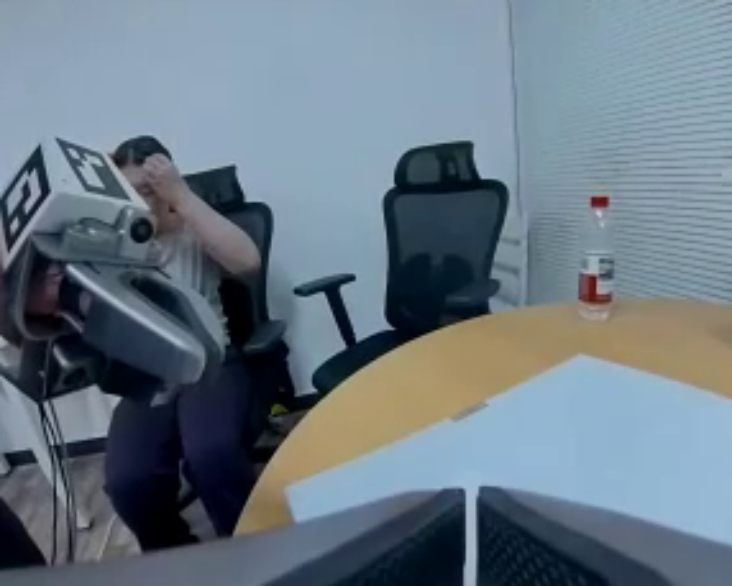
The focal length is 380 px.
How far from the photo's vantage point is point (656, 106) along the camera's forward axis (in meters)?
0.804

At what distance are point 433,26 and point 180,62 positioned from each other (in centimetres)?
113.4

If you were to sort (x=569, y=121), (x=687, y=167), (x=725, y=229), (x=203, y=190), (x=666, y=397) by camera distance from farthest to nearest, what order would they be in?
(x=203, y=190) > (x=569, y=121) > (x=687, y=167) > (x=725, y=229) > (x=666, y=397)

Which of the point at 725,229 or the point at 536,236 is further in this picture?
the point at 536,236

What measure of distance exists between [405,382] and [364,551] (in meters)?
0.457

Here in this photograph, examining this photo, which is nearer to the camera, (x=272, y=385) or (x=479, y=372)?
(x=479, y=372)

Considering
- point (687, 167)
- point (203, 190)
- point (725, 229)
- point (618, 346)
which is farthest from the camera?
point (203, 190)

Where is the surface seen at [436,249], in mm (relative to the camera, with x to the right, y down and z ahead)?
(254, -162, 1403)

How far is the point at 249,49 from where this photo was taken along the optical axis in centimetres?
155.3

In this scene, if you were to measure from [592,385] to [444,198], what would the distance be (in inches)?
44.57

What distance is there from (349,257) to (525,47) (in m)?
1.201

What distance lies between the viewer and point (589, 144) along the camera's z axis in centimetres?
110.8

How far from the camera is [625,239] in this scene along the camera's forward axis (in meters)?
1.017

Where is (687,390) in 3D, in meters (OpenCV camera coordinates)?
(0.302, 0.097, 0.279)

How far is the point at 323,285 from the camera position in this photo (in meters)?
1.339

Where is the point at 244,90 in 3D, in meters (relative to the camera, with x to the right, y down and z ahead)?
(-0.549, -0.846, 1.588)

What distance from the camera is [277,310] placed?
1790 millimetres

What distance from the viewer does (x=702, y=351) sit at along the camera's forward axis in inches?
17.04

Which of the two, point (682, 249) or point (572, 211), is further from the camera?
point (572, 211)

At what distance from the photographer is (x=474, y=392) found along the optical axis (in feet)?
1.506

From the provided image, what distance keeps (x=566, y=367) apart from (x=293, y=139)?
62.25 inches

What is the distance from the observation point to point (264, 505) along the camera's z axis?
12.98 inches

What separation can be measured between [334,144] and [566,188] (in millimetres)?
1008
